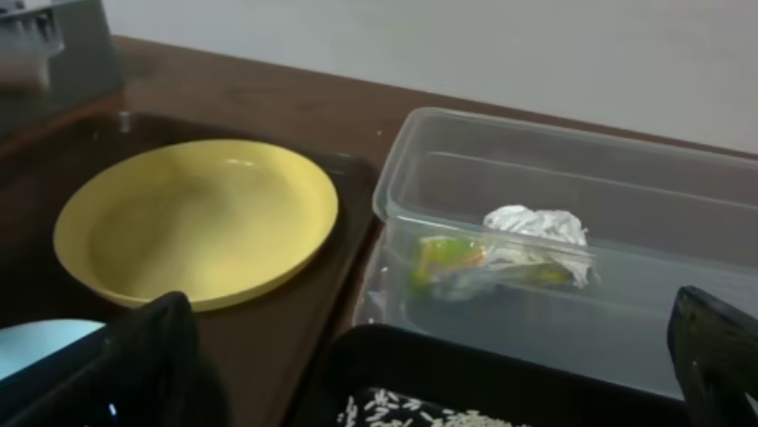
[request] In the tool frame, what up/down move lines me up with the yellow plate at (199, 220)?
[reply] 12.1 centimetres down.
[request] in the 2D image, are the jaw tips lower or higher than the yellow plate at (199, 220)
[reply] Lower.
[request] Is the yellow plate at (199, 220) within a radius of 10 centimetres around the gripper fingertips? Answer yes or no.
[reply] No.
